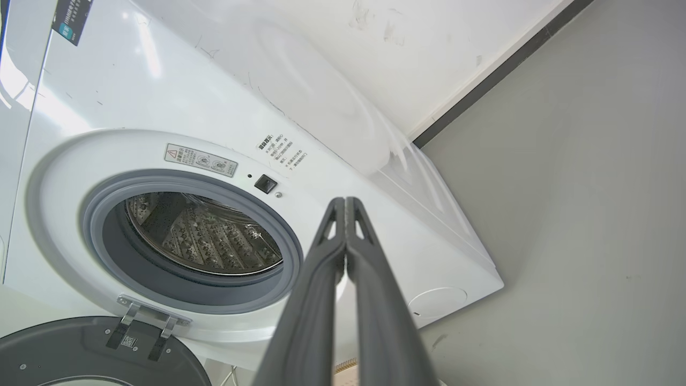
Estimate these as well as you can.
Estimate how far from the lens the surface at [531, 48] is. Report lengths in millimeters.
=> Depth: 777 millimeters.
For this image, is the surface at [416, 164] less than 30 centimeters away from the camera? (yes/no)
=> no
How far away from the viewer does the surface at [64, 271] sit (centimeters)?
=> Looks like 43.2 centimeters.
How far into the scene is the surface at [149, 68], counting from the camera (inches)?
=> Roughly 9.5 inches from the viewpoint.
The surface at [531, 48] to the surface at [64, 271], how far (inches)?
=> I'd say 48.9 inches.
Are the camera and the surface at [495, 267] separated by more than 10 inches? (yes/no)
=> yes
